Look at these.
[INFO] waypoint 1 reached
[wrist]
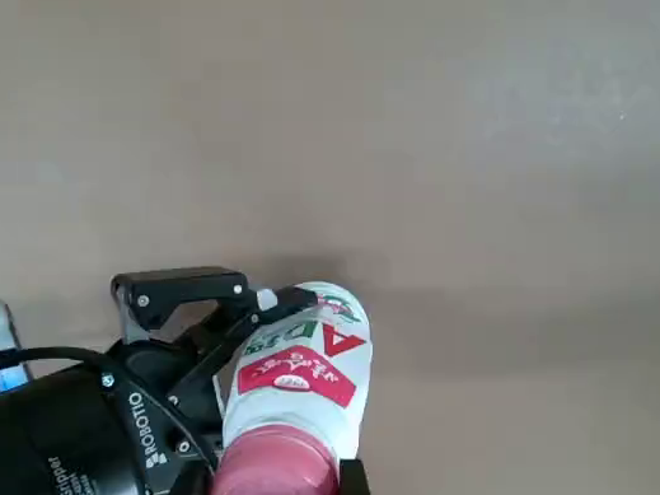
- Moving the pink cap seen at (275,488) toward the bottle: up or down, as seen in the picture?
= up
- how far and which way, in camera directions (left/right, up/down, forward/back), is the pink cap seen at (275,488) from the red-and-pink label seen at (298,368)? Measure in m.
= left: 0.01, down: 0.03, back: 0.05
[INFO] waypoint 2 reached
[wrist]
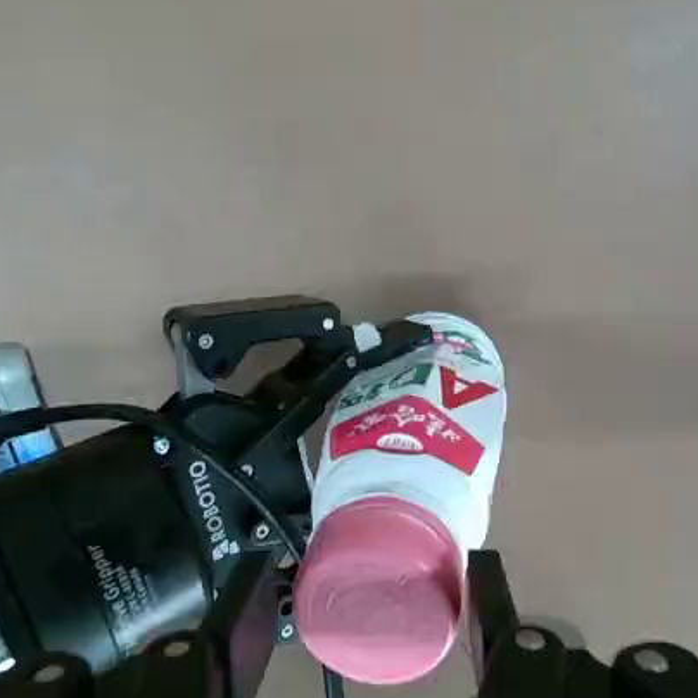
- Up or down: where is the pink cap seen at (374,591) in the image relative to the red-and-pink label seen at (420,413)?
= down
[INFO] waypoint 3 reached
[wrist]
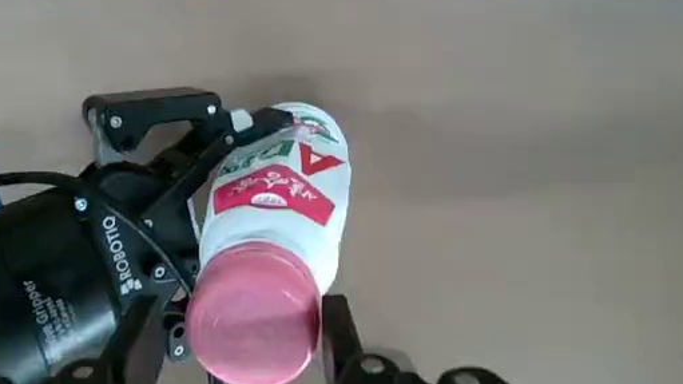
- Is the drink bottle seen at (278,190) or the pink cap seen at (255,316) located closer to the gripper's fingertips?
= pink cap
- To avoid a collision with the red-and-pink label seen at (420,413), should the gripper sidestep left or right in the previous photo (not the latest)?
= left
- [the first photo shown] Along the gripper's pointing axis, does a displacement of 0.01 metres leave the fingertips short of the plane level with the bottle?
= Yes.
